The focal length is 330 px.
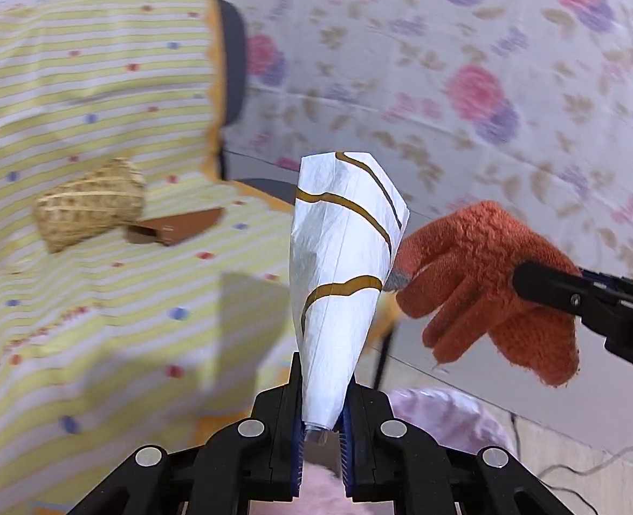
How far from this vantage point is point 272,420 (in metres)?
0.079

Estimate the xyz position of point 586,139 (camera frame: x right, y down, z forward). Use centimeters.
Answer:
(47.8, -22.2, 41.9)

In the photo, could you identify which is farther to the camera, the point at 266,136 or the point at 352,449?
the point at 266,136

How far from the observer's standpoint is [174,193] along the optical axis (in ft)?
1.618

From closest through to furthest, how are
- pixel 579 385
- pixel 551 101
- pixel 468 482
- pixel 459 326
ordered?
1. pixel 468 482
2. pixel 459 326
3. pixel 551 101
4. pixel 579 385

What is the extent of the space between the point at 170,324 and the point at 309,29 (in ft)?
2.179

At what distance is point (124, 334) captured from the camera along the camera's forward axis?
221mm

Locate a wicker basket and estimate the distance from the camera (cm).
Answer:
(87, 205), 30.6 cm

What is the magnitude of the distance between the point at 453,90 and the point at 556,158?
0.226 m

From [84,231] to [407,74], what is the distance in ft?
1.946

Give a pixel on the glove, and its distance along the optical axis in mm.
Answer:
[478,286], 161 mm

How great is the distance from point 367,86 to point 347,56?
7.9 cm

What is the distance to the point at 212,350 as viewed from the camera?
0.761 feet

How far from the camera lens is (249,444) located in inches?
2.67

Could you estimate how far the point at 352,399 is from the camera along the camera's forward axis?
8.6cm

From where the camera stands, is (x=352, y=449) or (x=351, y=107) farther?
(x=351, y=107)

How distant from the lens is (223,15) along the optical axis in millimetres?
450

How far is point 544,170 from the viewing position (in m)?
0.489

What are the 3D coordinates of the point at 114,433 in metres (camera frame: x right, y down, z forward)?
(-0.136, 0.114, 0.169)
